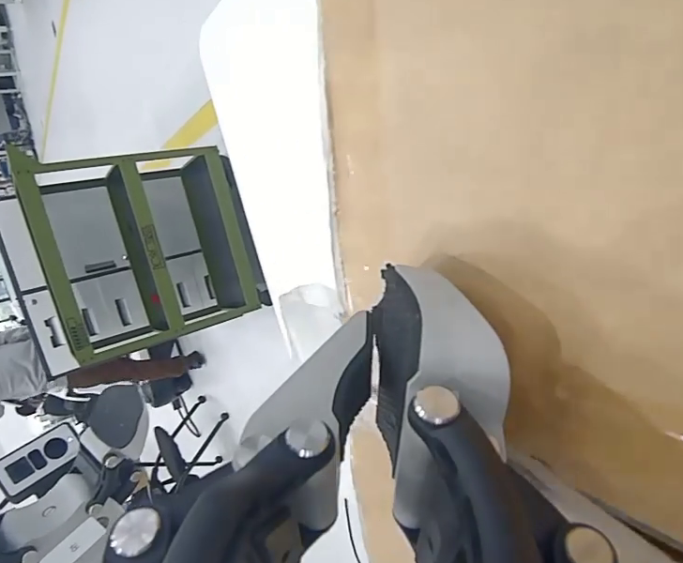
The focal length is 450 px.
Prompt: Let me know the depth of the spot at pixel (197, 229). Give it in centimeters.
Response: ~184.4 centimeters

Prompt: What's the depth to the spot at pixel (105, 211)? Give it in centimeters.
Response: ~171.6 centimeters

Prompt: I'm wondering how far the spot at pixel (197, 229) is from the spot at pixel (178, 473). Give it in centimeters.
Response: ~161.9 centimeters

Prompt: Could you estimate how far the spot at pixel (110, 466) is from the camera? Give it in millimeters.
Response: ~292 millimeters

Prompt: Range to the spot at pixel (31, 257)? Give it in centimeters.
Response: ~163.6 centimeters

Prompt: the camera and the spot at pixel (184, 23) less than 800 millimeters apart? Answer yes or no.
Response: No

